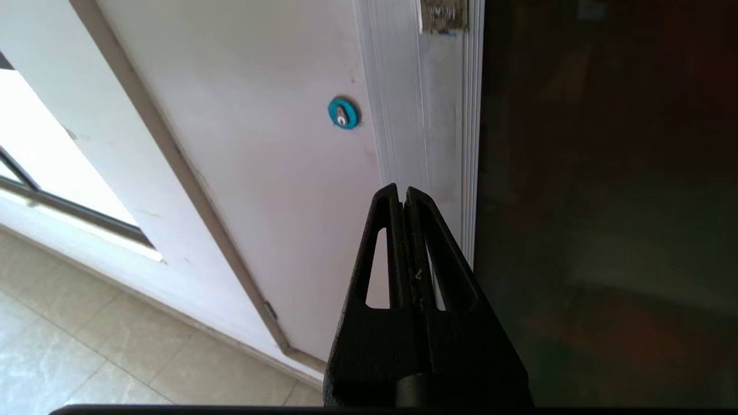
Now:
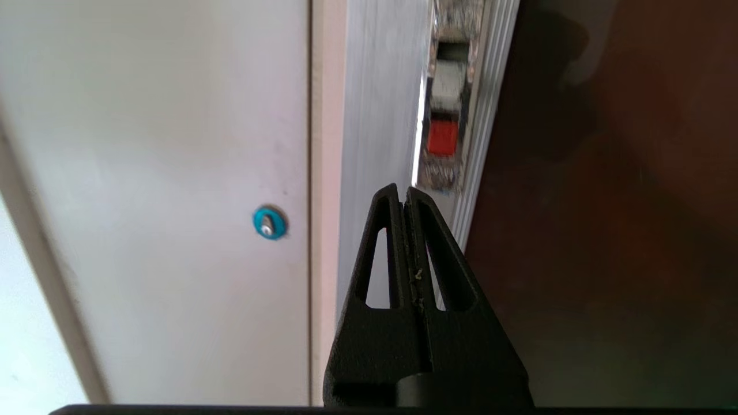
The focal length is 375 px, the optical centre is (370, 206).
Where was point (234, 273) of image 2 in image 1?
[322, 165]
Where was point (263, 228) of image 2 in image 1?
[338, 119]
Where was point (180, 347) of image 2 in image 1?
[291, 233]
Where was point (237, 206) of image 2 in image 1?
[314, 101]
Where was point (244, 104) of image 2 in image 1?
out of view
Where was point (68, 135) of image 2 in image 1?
[171, 56]
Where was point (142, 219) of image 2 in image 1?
[242, 125]
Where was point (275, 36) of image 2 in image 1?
out of view
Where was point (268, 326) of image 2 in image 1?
[357, 211]
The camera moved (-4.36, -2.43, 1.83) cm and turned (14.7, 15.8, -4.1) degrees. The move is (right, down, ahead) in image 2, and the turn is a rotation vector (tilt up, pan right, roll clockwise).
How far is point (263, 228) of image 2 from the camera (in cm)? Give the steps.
In image 1: (338, 119)
Lens distortion: small
Corrected for the turn = (338, 119) rotated by (-14.7, -15.8, 4.1) degrees = (234, 209)
Parallax in x = 234 - 263 = -29 px
Pixels from centre = 234 - 370 = -136 px
Depth = (focal length × move right - pixels from centre × move ahead) / parallax = (375 × (-4.36) - (-136) × 1.83) / (-29) = (-1635 - (-248.88)) / (-29) = -1386.12 / (-29) = 47.8 cm
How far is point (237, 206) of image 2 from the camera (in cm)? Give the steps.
In image 1: (314, 101)
Lens distortion: small
Corrected for the turn = (314, 101) rotated by (-14.7, -15.8, 4.1) degrees = (210, 188)
Parallax in x = 210 - 237 = -27 px
Pixels from centre = 210 - 370 = -160 px
Depth = (focal length × move right - pixels from centre × move ahead) / parallax = (375 × (-4.36) - (-160) × 1.83) / (-27) = (-1635 - (-292.8)) / (-27) = -1342.2 / (-27) = 49.7 cm
